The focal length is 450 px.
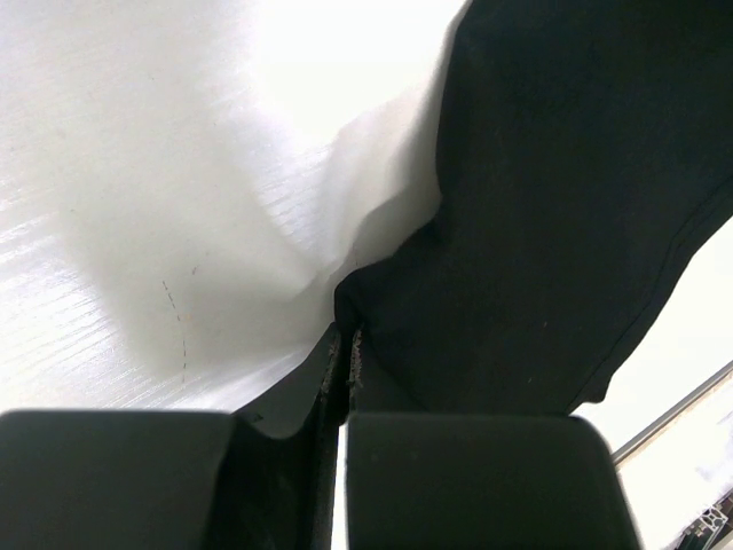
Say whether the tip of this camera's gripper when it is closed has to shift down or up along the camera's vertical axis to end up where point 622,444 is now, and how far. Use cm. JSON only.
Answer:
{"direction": "down", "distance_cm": 11.7}

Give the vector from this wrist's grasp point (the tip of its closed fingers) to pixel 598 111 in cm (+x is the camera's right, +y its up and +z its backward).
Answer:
(8.5, 7.4, -0.3)

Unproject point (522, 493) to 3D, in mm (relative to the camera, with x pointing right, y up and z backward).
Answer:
(11, -14, -30)

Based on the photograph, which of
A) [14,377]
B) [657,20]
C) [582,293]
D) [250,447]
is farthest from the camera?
[582,293]

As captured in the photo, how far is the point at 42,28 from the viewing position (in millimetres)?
80

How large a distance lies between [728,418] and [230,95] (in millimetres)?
584

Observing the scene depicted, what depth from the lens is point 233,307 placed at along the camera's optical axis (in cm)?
12.7

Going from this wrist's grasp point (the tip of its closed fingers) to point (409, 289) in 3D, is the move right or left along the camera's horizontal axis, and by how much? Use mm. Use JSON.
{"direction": "right", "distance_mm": 20}

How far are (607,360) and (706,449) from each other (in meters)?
0.36

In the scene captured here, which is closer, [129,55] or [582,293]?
[129,55]

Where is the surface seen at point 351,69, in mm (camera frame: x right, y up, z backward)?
(-4, 51, -109)

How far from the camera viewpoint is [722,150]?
0.20m

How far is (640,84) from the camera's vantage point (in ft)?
0.51

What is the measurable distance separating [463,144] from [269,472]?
0.358 ft

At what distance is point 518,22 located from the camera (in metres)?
0.12

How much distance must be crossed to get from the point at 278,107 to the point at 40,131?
4.8 centimetres

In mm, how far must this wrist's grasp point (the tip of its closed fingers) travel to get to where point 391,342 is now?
17

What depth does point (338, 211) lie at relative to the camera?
0.13 metres

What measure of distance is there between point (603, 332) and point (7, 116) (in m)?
0.25

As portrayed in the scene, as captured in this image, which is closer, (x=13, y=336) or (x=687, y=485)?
(x=13, y=336)

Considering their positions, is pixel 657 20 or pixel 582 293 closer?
pixel 657 20

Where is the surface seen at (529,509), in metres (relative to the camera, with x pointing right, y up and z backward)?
(0.011, -0.015, -0.029)

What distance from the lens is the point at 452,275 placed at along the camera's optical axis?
15.5 centimetres

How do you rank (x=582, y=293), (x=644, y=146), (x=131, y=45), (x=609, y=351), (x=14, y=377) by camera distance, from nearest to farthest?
(x=131, y=45)
(x=14, y=377)
(x=644, y=146)
(x=582, y=293)
(x=609, y=351)

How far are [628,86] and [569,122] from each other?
2.7 centimetres

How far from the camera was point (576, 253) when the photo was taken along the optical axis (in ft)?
0.61

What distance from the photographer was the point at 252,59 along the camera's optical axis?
3.86 inches
